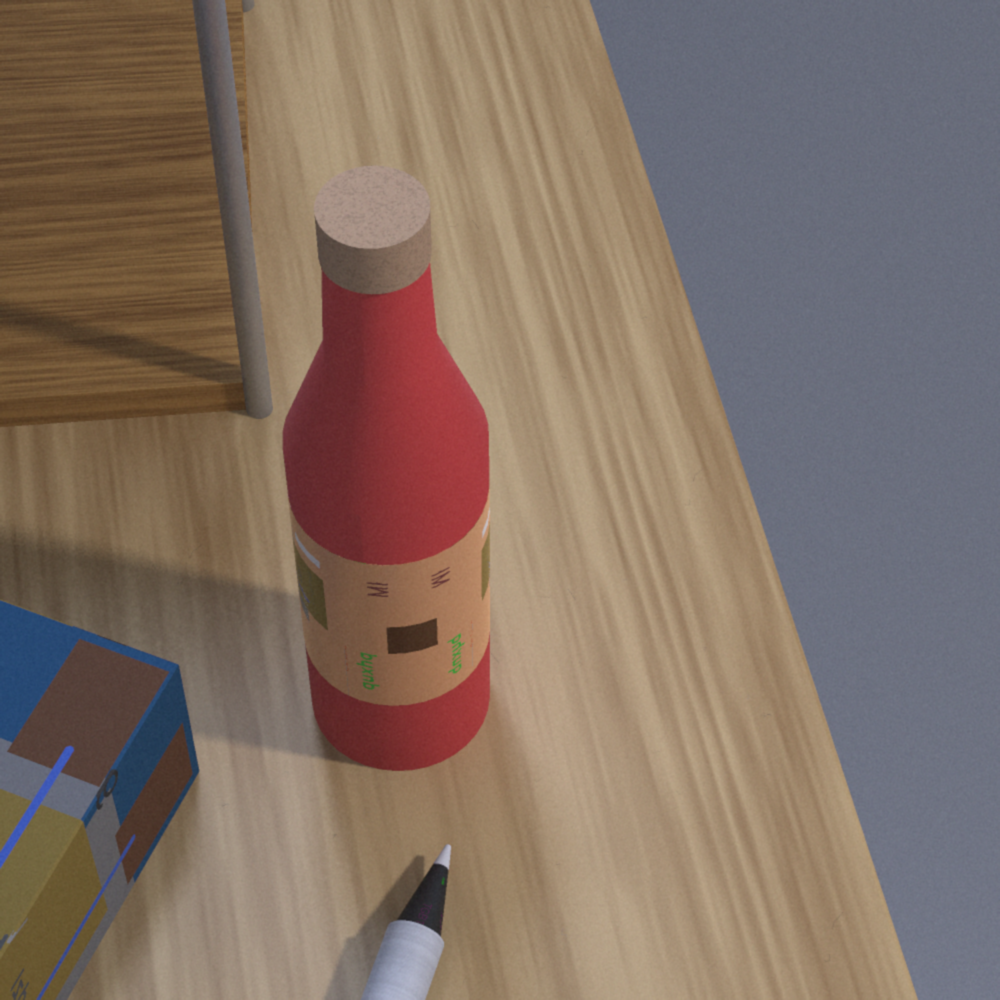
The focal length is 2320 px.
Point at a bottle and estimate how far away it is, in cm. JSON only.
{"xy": [388, 491], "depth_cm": 65.0}
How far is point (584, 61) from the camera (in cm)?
97.5
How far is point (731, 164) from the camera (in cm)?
214.9
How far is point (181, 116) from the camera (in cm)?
93.1
